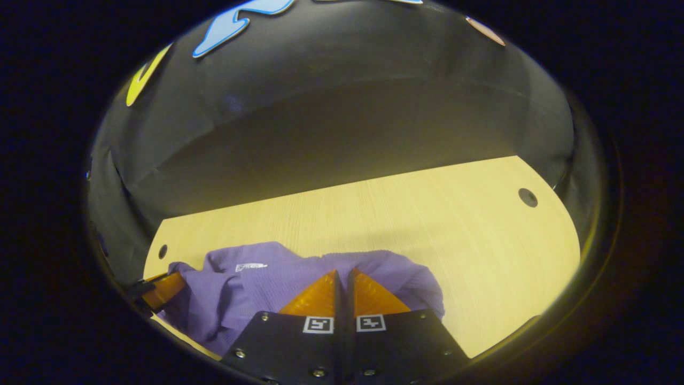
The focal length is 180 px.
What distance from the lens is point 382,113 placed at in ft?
0.70

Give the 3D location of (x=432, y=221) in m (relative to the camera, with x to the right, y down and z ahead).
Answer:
(0.125, 0.039, 0.213)

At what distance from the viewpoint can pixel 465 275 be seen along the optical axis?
141mm

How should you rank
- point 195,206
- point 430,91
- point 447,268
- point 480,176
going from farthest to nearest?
point 195,206 → point 480,176 → point 430,91 → point 447,268

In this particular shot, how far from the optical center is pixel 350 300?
0.09m

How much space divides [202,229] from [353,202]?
33.7 centimetres

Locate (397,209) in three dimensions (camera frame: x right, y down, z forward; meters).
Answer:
(0.080, 0.022, 0.242)

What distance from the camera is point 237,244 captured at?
0.782 feet

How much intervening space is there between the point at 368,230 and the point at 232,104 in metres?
0.29

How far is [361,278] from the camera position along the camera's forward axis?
0.401 ft

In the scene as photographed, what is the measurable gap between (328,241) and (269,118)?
0.705 ft

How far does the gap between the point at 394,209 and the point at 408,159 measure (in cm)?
11.0

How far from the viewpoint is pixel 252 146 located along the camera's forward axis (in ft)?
0.77

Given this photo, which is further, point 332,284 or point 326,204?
point 326,204

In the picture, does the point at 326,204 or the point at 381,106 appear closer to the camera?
the point at 381,106

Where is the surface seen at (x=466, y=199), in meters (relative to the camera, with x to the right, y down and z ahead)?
(0.201, 0.005, 0.227)

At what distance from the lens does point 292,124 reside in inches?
8.56

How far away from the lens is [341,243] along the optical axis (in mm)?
215

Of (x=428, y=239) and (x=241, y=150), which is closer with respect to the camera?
(x=428, y=239)

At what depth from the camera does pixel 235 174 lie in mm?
269

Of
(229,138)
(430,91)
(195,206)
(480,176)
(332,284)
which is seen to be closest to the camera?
(332,284)

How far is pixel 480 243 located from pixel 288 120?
12.88 inches

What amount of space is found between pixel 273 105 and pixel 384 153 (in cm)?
19.2
